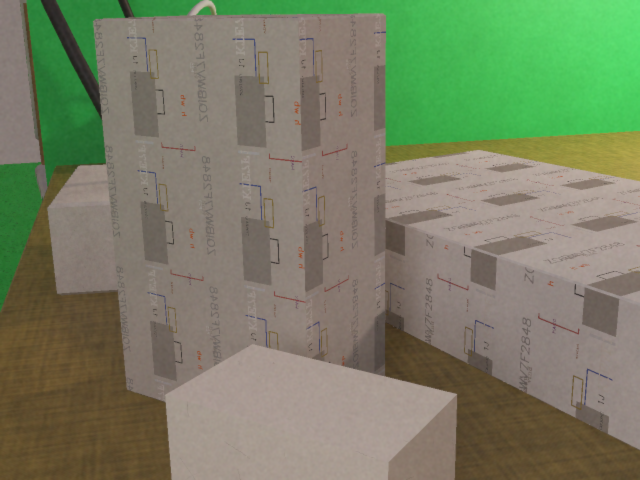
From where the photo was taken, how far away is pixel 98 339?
427 millimetres

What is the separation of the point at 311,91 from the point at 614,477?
6.83 inches

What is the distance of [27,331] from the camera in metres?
0.440

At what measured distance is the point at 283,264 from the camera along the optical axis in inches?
11.93

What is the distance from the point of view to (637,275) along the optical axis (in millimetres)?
332

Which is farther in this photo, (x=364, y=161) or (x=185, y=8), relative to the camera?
(x=185, y=8)

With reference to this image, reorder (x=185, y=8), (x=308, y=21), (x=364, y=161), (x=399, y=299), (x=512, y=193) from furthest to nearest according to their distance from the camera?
(x=185, y=8) > (x=512, y=193) > (x=399, y=299) > (x=364, y=161) > (x=308, y=21)

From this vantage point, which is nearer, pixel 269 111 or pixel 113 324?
pixel 269 111

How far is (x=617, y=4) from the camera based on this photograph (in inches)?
38.90

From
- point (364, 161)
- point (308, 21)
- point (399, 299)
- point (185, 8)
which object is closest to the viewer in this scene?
point (308, 21)

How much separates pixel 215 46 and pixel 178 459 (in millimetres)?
143

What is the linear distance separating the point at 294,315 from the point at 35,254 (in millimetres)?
328

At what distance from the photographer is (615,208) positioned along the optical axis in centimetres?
43.6

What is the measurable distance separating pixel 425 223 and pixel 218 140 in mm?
144

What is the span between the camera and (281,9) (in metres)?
0.901

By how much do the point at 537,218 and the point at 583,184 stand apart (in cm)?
8.9

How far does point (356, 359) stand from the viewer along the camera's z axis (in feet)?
1.116

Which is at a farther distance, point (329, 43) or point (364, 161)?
point (364, 161)

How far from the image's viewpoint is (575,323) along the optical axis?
12.95 inches

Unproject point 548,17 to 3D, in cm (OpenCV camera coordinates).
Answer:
(26.7, -26.0, 97.3)

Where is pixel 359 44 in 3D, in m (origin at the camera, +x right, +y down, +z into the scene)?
(0.015, -0.072, 0.309)

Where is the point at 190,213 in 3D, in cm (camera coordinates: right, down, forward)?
(-5.0, -1.0, 32.2)

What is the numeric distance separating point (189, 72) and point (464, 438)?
17.5 centimetres
